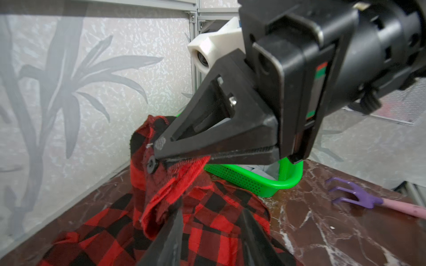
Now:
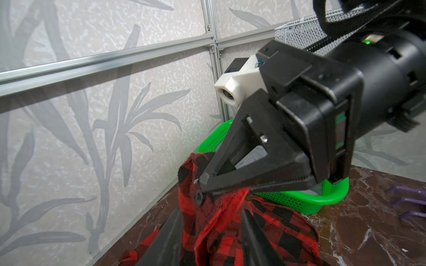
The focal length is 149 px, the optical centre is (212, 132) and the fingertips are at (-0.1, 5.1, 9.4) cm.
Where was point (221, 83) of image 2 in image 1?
[196, 43]
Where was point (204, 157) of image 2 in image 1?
[164, 121]
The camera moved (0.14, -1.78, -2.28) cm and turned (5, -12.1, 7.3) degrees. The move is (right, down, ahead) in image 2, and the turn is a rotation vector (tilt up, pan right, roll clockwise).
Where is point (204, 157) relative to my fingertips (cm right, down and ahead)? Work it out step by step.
In image 1: (164, 121)
Lens distortion: small, but non-square pixels can throw off triangulation
Depth ~ 13.9 cm
Right of the camera = (x - centre x) * depth / focal length = (204 - 212) * 13.9 / 149 = -0.7 cm
Down from the camera = (y - centre y) * depth / focal length = (157 - 132) * 13.9 / 149 = 2.3 cm
Offset = (right, down, depth) - fingertips = (-0.7, 2.3, 13.9) - (-0.1, 5.1, 9.4) = (-0.6, -2.8, 4.5) cm
Would closing now pinch that exact spot? no
